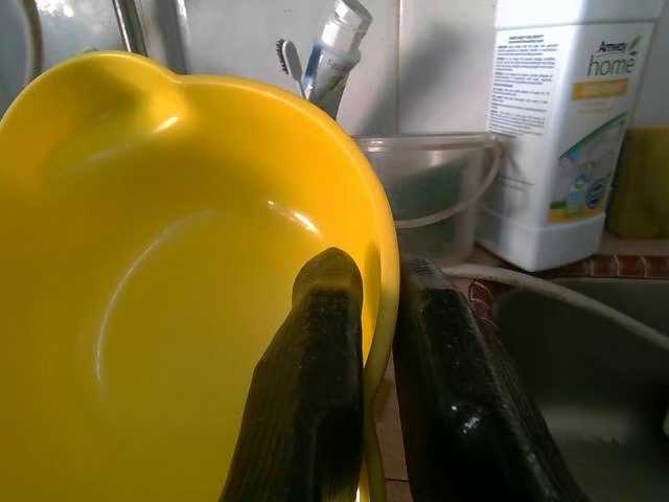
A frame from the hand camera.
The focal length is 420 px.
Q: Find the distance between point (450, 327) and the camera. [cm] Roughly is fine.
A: Roughly 7 cm.
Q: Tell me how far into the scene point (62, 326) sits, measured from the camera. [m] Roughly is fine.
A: Maybe 0.14 m.
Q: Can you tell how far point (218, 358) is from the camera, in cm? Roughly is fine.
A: Depth: 14 cm.
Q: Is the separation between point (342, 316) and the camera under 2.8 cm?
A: no
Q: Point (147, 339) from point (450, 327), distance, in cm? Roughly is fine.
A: 11 cm
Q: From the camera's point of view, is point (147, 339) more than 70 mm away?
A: yes
